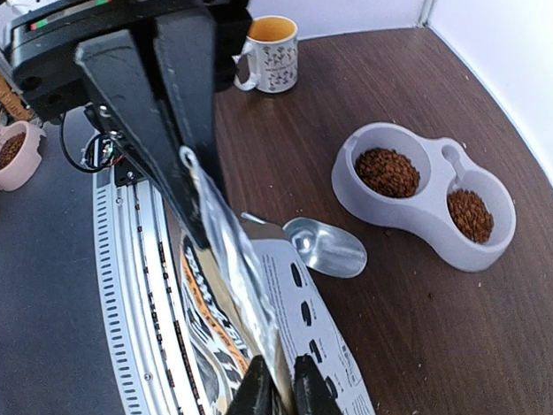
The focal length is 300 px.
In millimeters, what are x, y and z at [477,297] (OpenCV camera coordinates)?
(295, 133, 359)

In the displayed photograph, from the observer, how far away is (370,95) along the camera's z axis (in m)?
0.515

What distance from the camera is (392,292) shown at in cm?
37.4

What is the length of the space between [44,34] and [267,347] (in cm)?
12.1

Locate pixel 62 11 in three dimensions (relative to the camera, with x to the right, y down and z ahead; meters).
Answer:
(-0.074, -0.067, 0.069)

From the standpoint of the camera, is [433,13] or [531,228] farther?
[433,13]

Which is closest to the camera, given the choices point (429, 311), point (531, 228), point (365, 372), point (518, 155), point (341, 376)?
point (341, 376)

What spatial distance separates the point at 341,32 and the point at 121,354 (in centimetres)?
75.9

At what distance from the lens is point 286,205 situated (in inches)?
17.03

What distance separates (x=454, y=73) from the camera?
547 millimetres

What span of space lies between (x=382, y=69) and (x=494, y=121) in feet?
0.856

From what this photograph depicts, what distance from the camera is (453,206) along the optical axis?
1.316ft

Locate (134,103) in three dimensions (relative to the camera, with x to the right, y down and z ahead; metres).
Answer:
(-0.043, -0.032, 0.081)

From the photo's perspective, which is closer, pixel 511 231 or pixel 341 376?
pixel 341 376

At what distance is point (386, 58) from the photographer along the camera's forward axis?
0.561 metres

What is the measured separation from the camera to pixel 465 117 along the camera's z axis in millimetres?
492

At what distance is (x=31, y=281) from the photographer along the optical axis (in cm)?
38.9

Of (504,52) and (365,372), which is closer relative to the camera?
(365,372)

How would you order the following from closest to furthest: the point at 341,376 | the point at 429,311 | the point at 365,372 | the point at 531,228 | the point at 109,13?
1. the point at 109,13
2. the point at 341,376
3. the point at 365,372
4. the point at 429,311
5. the point at 531,228

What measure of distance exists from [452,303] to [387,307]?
102 mm

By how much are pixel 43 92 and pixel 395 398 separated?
0.442 metres

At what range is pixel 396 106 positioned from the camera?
0.504m

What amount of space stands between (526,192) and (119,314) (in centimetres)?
71.4
